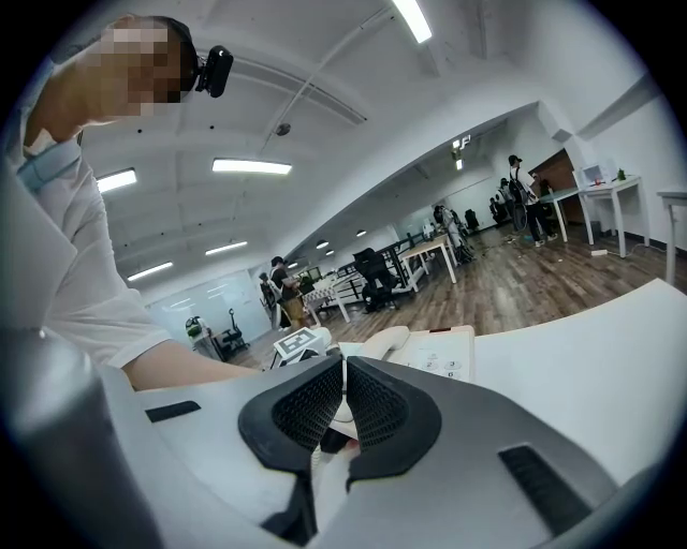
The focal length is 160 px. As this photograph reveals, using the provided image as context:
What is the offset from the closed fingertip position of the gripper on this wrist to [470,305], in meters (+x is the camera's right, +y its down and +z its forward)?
(1.425, 0.296, 1.425)

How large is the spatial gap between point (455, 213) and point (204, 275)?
7.167m

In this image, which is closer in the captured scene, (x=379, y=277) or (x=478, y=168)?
(x=379, y=277)

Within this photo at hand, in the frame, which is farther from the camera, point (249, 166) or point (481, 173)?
point (481, 173)

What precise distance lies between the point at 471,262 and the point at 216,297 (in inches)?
254.73

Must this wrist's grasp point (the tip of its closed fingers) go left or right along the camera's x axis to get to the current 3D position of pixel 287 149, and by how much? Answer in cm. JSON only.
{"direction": "left", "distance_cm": 107.0}

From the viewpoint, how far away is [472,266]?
252.4cm

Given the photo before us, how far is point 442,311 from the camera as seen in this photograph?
1733mm

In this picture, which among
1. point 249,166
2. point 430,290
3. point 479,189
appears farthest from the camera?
point 479,189

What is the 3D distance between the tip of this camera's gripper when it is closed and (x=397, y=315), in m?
2.338

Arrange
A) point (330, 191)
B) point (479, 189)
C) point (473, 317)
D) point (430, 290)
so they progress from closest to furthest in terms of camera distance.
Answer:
1. point (473, 317)
2. point (430, 290)
3. point (330, 191)
4. point (479, 189)

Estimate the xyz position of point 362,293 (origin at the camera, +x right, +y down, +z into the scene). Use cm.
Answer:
(30.8, 33.3, 276.3)

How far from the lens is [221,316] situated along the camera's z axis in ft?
12.984

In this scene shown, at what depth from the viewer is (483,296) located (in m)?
1.522

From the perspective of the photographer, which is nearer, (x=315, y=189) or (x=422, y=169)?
(x=315, y=189)

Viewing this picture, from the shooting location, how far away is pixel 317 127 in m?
2.238

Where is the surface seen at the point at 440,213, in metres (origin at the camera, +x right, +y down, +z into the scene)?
(2.549, -1.599, 3.774)

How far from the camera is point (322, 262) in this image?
609.5 cm

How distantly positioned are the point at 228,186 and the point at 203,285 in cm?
295.3

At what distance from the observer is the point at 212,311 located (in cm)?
380.8

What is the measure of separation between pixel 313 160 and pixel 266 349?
429.7 cm

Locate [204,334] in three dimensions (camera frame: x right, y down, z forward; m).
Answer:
(-2.806, 1.205, 2.530)

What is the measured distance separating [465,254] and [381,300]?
2.028m

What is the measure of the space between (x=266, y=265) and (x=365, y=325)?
427.0cm

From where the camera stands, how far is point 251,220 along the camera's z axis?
4.460 m

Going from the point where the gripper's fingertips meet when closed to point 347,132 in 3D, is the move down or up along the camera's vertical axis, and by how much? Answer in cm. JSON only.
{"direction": "up", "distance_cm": 279.2}

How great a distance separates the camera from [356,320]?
9.155ft
